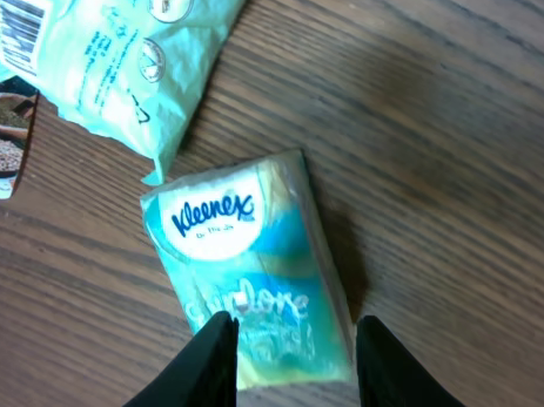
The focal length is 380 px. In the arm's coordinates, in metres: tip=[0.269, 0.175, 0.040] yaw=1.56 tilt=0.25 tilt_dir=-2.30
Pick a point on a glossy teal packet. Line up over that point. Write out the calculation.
Glossy teal packet: pixel (112, 45)
Where the gripper would land: (319, 290)
Error right in the image ≈ -0.063 m
Error up in the image ≈ 0.072 m
Image right, in the arm's axes = (cos(yaw), sin(yaw)) = (cos(1.56), sin(1.56)) = (0.011, 1.000)
Image up, in the arm's axes = (-sin(yaw), cos(yaw)) = (-1.000, 0.011)
Move = error right × image right + error up × image up = -0.063 × (0.011, 1.000) + 0.072 × (-1.000, 0.011) = (-0.073, -0.062) m
Goal = tip + move = (0.269, 0.175) + (-0.073, -0.062) = (0.196, 0.113) m
Length of the move = √((-0.073)² + (-0.062)²) = 0.096 m
Lined up before the move (within 0.02 m)? 0.096 ≥ 0.02, so no
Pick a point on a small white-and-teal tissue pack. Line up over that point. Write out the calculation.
Small white-and-teal tissue pack: pixel (232, 219)
Where the gripper would land: (319, 290)
Error right in the image ≈ -0.025 m
Error up in the image ≈ 0.022 m
Image right, in the arm's axes = (cos(yaw), sin(yaw)) = (cos(1.56), sin(1.56)) = (0.011, 1.000)
Image up, in the arm's axes = (-sin(yaw), cos(yaw)) = (-1.000, 0.011)
Move = error right × image right + error up × image up = -0.025 × (0.011, 1.000) + 0.022 × (-1.000, 0.011) = (-0.022, -0.025) m
Goal = tip + move = (0.269, 0.175) + (-0.022, -0.025) = (0.247, 0.150) m
Length of the move = √((-0.022)² + (-0.025)²) = 0.033 m
Lined up before the move (within 0.02 m)? 0.033 ≥ 0.02, so no
